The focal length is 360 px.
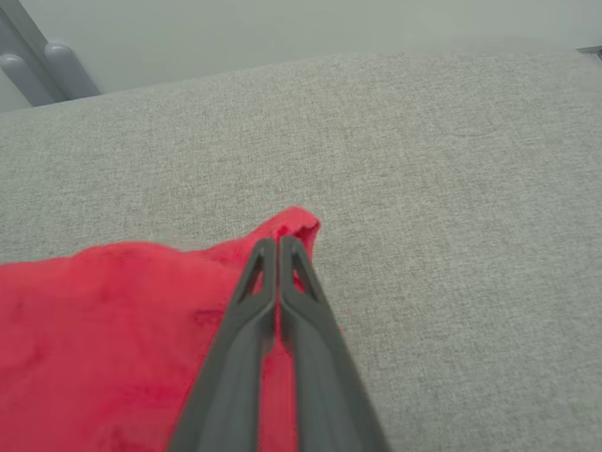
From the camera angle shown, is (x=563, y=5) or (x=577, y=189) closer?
(x=577, y=189)

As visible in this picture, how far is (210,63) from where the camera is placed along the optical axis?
56.0 centimetres

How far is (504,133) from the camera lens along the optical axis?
23.6cm

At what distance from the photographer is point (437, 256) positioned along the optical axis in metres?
0.194

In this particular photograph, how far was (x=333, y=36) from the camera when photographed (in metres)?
0.557

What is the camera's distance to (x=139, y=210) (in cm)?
20.0

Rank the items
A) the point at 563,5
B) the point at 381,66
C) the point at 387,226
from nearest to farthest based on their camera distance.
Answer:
the point at 387,226 < the point at 381,66 < the point at 563,5

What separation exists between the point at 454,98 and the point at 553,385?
0.178 metres

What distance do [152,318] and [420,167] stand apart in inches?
6.61

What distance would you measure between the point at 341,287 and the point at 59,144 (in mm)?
206

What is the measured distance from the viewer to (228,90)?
25.3 centimetres

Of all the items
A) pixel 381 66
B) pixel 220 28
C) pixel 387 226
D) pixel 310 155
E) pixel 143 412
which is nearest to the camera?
pixel 143 412

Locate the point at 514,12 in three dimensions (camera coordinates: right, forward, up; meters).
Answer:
(0.331, 0.577, 0.332)

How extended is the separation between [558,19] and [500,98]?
1.681 feet

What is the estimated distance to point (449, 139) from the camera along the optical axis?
231 mm

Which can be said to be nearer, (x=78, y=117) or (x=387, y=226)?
(x=387, y=226)

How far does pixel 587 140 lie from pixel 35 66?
66.1 centimetres

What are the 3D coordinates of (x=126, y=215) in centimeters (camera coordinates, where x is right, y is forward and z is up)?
(-10.0, 19.9, 0.6)

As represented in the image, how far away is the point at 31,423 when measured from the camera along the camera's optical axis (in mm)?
142

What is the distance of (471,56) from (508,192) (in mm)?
126

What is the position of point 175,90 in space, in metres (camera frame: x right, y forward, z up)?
(-0.091, 0.254, 0.099)

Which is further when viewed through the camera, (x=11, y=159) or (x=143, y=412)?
(x=11, y=159)

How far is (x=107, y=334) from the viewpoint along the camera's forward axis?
149 millimetres
